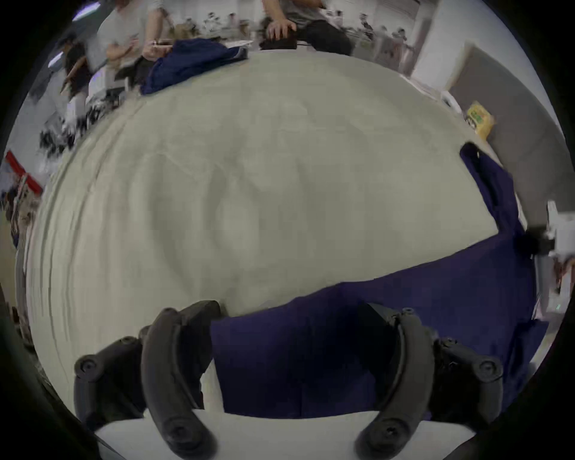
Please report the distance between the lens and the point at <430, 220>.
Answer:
Measured from the camera, the point at <430, 220> is 120 millimeters away.
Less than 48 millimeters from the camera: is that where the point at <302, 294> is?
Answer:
no
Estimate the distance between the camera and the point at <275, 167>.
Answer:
The distance from the camera to the point at <275, 167> is 126 millimeters.
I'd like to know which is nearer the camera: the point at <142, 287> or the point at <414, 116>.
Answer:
Between the point at <142, 287> and the point at <414, 116>, the one more in the foreground is the point at <142, 287>.
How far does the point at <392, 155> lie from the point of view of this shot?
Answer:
The point at <392, 155> lies at roughly 144 millimeters from the camera.
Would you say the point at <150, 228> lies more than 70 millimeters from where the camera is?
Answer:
yes
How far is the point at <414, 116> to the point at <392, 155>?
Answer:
The distance separating the point at <414, 116> and the point at <392, 155> is roughly 162 millimeters.
